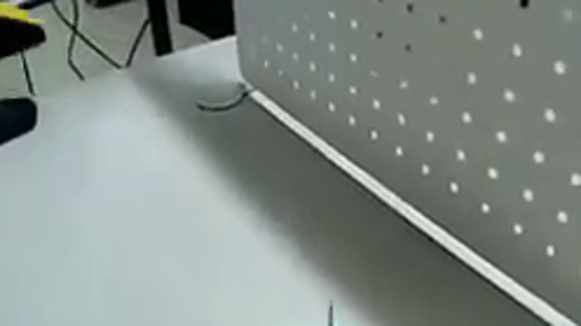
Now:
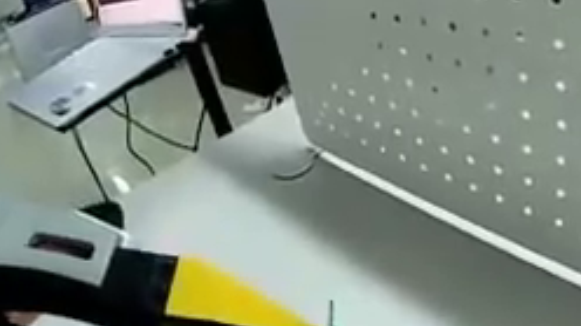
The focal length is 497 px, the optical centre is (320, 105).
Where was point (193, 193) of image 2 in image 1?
[113, 107]
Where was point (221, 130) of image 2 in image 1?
[160, 51]
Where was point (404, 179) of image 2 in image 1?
[327, 130]
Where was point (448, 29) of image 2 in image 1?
out of view
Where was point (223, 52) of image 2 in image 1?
out of view
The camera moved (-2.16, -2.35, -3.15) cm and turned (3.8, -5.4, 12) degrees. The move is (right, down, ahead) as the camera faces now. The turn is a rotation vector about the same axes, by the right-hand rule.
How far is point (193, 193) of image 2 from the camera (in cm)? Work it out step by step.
Same point in image 1: (113, 107)
Lens distortion: too large to triangulate
Depth ≈ 55.3 cm
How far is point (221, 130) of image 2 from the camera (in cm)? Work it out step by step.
Same point in image 1: (160, 51)
Lens distortion: too large to triangulate
Depth ≈ 94.8 cm
